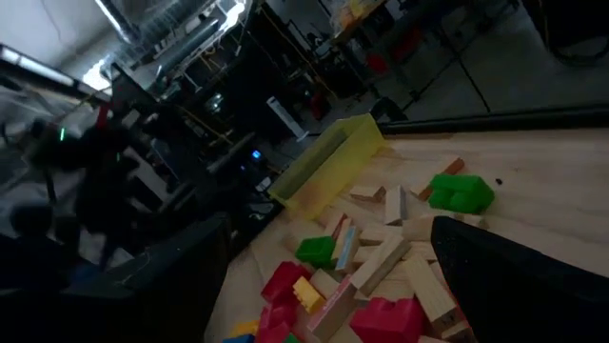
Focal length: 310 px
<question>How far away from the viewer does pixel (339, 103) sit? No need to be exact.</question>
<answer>Roughly 15ft from the viewpoint.</answer>
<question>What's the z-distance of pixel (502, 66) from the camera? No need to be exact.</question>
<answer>Pixel (502, 66) sits about 8ft away.</answer>
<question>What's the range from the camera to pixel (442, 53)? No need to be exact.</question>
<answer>It's 11ft away.</answer>
